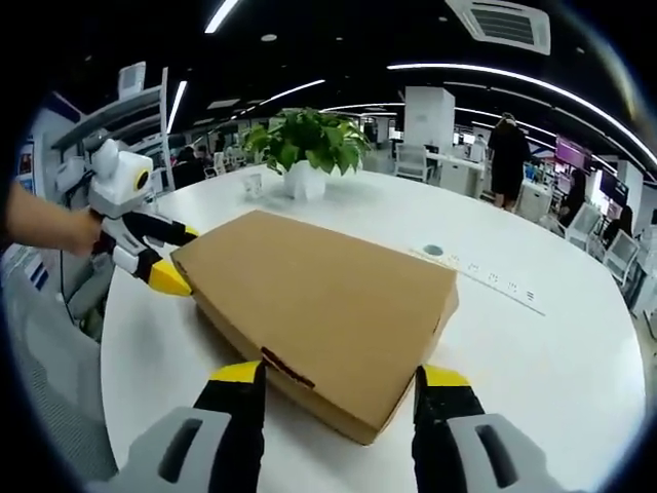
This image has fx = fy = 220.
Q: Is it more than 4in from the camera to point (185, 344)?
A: Yes
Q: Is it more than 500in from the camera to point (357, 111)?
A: No
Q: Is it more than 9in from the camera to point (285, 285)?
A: No
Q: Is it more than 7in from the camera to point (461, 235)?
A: Yes
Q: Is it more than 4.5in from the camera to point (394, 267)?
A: Yes
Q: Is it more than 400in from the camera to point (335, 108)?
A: No
